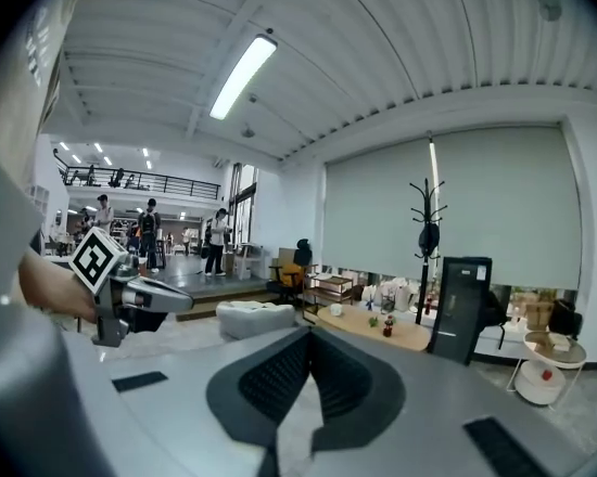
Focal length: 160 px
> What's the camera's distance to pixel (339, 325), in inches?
approximately 47 inches
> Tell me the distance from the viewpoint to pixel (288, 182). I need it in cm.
approximately 334 centimeters
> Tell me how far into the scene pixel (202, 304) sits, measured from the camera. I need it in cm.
approximately 231 centimeters
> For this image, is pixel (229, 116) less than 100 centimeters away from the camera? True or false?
false
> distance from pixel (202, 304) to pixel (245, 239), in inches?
approximately 134 inches
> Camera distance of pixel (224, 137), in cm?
approximately 259 centimeters
